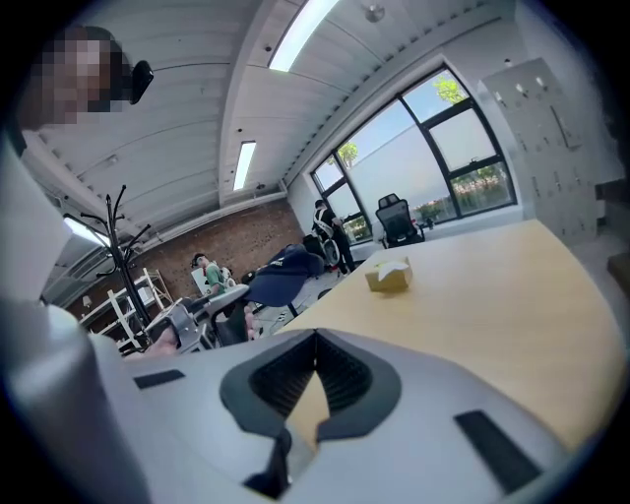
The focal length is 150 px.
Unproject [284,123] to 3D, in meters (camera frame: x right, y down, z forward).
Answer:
(-0.513, -2.090, 1.841)

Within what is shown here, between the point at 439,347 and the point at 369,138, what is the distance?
10.250ft

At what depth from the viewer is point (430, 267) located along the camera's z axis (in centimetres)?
51.0

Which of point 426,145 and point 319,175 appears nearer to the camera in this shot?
point 426,145

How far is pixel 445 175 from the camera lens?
1.63 meters

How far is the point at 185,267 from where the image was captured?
2.68 m

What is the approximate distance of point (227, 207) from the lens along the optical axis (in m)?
2.99

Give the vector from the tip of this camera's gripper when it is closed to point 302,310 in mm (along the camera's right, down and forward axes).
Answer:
(-247, 859, 2320)

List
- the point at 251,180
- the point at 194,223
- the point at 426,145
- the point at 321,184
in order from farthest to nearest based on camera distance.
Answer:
the point at 321,184 > the point at 251,180 > the point at 194,223 > the point at 426,145

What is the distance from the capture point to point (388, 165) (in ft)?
7.28

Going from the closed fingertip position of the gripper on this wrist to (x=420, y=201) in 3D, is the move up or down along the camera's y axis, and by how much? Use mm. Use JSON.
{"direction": "up", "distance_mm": 974}

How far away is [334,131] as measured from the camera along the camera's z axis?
2257mm

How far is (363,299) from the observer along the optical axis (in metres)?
0.55

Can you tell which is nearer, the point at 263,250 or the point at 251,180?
the point at 251,180

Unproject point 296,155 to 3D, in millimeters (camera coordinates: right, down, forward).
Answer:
(-471, -2295, 2949)

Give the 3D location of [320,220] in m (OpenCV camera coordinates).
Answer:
(0.050, -0.677, 2.683)

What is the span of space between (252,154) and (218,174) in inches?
40.33

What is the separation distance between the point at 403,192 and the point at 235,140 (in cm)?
279.9

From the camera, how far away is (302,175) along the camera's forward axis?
11.245ft

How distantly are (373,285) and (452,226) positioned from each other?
209.3cm

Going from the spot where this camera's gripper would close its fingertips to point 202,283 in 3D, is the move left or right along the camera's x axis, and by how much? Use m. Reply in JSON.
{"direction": "left", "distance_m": 2.192}

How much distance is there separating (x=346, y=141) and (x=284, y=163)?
1463mm

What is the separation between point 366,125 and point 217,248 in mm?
4047

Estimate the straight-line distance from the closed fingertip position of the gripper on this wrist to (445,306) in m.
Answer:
0.41

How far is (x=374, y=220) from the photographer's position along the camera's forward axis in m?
2.92

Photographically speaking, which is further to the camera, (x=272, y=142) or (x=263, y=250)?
(x=263, y=250)

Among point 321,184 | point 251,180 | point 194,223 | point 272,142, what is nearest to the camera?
point 272,142
